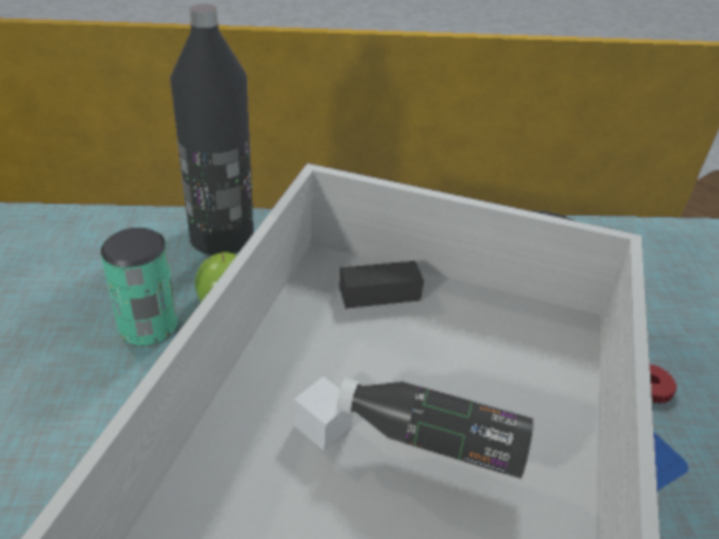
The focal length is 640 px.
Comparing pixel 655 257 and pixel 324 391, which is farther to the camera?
pixel 655 257

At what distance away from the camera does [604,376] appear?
0.699 metres

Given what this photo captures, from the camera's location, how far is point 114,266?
641mm

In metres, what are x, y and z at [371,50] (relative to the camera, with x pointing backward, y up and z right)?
(-1.072, 0.372, 0.021)

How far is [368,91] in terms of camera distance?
1.121 metres

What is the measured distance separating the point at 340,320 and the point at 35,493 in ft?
1.163

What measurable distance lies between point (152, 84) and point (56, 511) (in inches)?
32.53

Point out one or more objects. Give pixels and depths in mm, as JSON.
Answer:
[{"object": "bottle", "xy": [213, 137], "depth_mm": 734}, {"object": "block", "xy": [320, 414], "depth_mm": 611}, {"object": "can", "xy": [140, 285], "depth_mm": 659}]

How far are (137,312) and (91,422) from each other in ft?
0.386

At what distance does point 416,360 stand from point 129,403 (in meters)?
0.325

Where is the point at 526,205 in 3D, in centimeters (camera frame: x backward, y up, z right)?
(-129.6, 13.0, 33.4)

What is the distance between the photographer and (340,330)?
0.753 meters

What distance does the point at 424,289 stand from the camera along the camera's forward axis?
0.817 metres

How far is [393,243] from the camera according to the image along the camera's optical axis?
2.724 feet

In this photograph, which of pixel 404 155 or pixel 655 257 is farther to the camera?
pixel 404 155

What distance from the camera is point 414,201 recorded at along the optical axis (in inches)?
30.78

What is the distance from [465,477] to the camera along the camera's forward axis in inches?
24.34

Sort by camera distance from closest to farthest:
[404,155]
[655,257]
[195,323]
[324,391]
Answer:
[195,323], [324,391], [655,257], [404,155]
